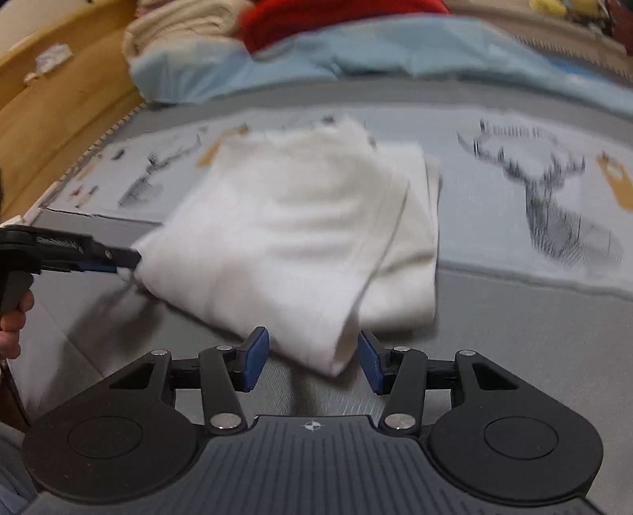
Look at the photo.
Input: distance pixel (404, 456) and pixel (520, 106)
Give it in centimetres. Just the number.
Output: 53.6
Input: Tell me how far it is between pixel (466, 326) and pixel (419, 272). Give it in centimetres. Just the number.
Output: 5.2
Input: Estimate the camera's range to pixel (213, 383). Give it in centimetres. Just the number.
Output: 7.2
Input: I want to know how far pixel (359, 50) is from the camera. Give it in centimetres. Just the number.
Output: 51.4
